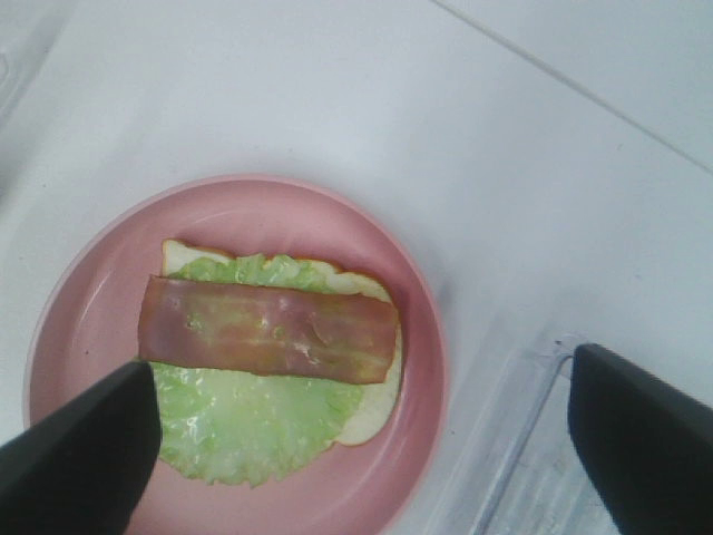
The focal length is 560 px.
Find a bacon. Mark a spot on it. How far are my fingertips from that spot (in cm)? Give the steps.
Where the fingertips would meet: at (357, 392), depth: about 12.0 cm
Bacon: at (256, 329), depth: about 27.8 cm
Ahead = object depth - fingertip depth = 27.8 - 12.0 = 15.8 cm
Right of the fingertips: about -5.0 cm
Down from the fingertips: about 0.9 cm
Total distance = sqrt(ahead^2 + right^2 + down^2) = sqrt(15.8^2 + (-5.0)^2 + 0.9^2) = 16.6 cm
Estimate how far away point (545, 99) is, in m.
0.347
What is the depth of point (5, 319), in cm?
28.8
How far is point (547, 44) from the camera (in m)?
0.349
